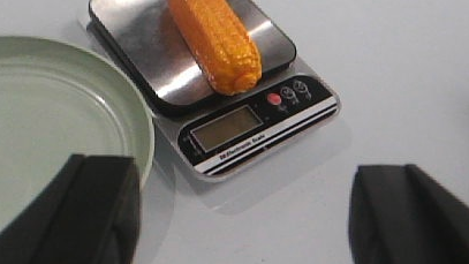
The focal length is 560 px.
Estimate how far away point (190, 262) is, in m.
0.370
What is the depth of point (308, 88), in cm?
47.1
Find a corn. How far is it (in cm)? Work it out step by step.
Position in the image: (214, 34)
Edges: (187, 42), (235, 14)
Apparent size = √((235 - 187)² + (42 - 14)²) = 56 px
Real size ≈ 4.3 cm
Depth = focal length × real size / apparent size = 560 × 4.3 / 56 = 43.0 cm
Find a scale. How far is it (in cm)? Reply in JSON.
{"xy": [220, 134], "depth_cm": 41.8}
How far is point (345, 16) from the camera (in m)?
0.591
